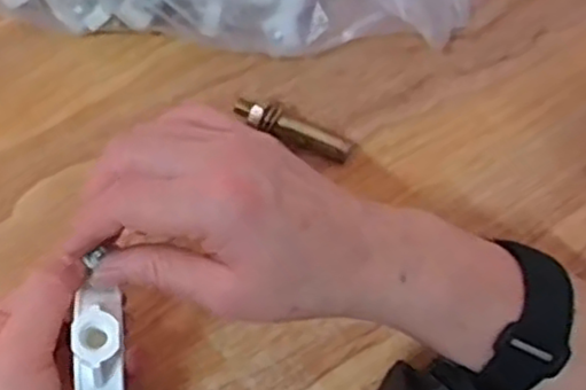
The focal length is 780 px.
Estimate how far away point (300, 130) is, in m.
0.41
